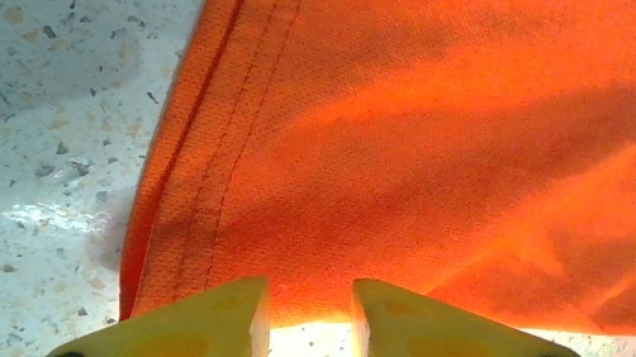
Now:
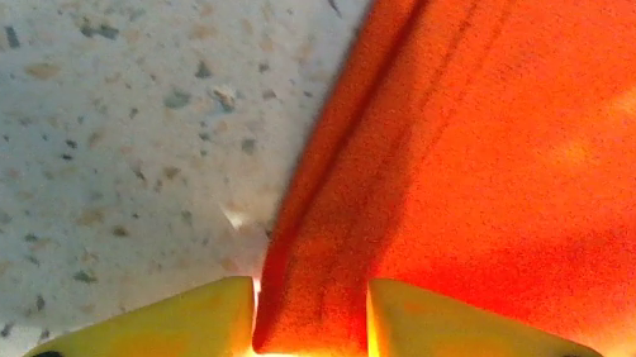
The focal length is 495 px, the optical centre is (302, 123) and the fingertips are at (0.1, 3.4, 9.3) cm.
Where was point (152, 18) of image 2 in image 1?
[20, 118]
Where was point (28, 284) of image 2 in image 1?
out of view
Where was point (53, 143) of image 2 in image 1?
out of view
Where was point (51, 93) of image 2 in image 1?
out of view
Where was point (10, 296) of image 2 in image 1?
out of view
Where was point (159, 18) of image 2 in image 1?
[25, 118]
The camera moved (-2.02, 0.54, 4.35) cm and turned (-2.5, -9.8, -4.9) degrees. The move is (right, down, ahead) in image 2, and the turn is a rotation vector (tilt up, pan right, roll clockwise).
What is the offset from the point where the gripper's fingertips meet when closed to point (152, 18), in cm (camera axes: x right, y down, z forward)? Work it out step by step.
In image 1: (20, 118)
Lens distortion: small
Corrected for the turn = (20, 118) rotated by (2.5, 9.8, 4.9) degrees = (125, 79)
Disparity in y = 79 - 18 = 61 px
Pixels from centre = 79 - 123 = -44 px
Depth = (focal length * move down - pixels from centre * move ahead) / disparity = (495 * 0.54 - (-44) * 4.35) / 61 = (267.3 - (-191.4)) / 61 = 458.7 / 61 = 7.5 cm
Right of the camera = (x - centre x) * depth / focal length = (152 - 302) * 7.5 / 495 = -2.3 cm
Down from the camera = (y - centre y) * depth / focal length = (18 - 123) * 7.5 / 495 = -1.6 cm
Offset = (right, down, depth) - fingertips = (-2.3, -1.6, 7.5) - (0.1, 3.4, 9.3) = (-2.4, -5.0, -1.8) cm
Between the fingers? no
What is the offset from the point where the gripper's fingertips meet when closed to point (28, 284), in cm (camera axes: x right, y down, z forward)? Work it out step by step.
In image 1: out of view, so can't triangulate
Depth ~ 8.4 cm
Right of the camera = (x - centre x) * depth / focal length = (28 - 302) * 8.4 / 495 = -4.6 cm
Down from the camera = (y - centre y) * depth / focal length = (284 - 123) * 8.4 / 495 = 2.7 cm
Offset = (right, down, depth) - fingertips = (-4.6, 2.7, 8.4) - (0.1, 3.4, 9.3) = (-4.7, -0.7, -0.9) cm
Between the fingers? maybe
